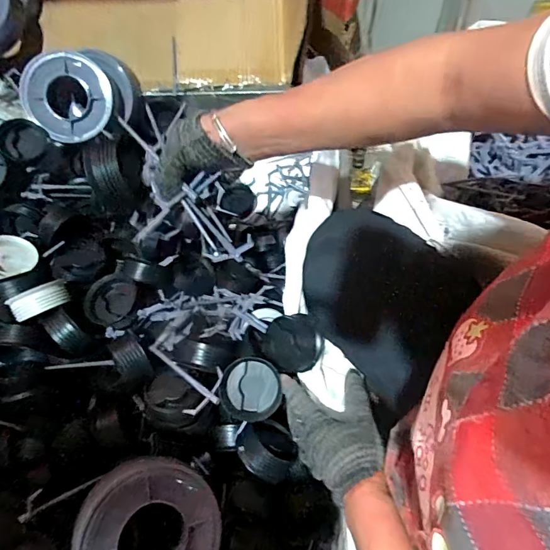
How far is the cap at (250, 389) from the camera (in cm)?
50.8
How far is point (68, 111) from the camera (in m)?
0.706
